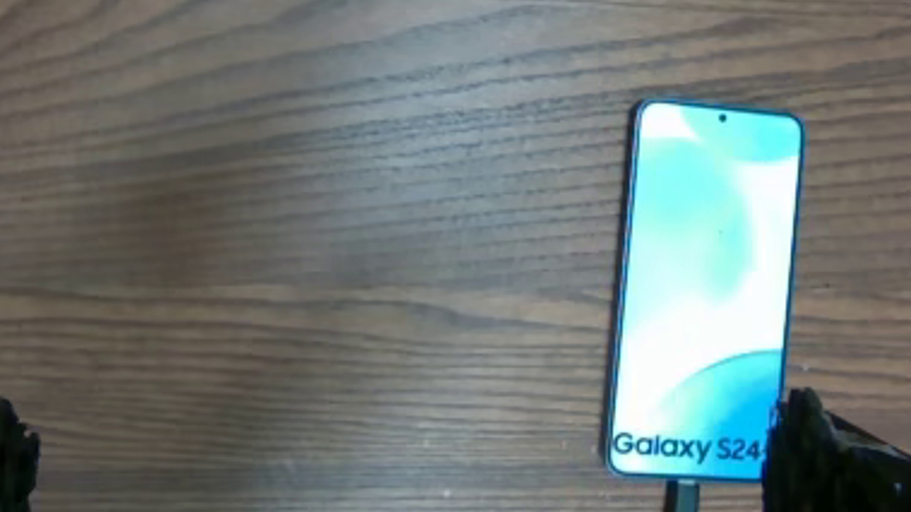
How far ahead, along the approach direction, is the phone @ (707,246) from the gripper fingers? In millimetres, please. -> About 211 mm.
how far is the phone @ (707,246) off the gripper centerline, left or right? In millimetres, please. -> Should be 127 mm right.
